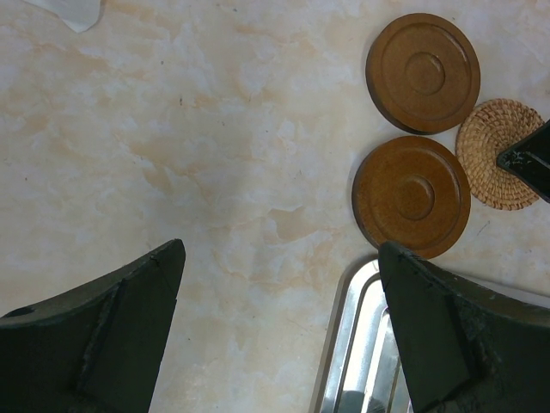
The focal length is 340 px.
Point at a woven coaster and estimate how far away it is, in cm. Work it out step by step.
Location: (499, 122)
Endpoints: (494, 207), (502, 99)
Apparent span = sqrt((502 - 494)**2 + (207 - 99)**2) = 108 px
Actual span ~ 10.5 cm
Distance = focal length * actual span / apparent span = 340 * 10.5 / 108 = 33.1 cm
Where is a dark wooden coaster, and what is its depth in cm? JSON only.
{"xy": [423, 64], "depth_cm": 30.3}
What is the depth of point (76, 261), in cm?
25.1
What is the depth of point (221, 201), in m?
0.27
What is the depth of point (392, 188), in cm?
29.2
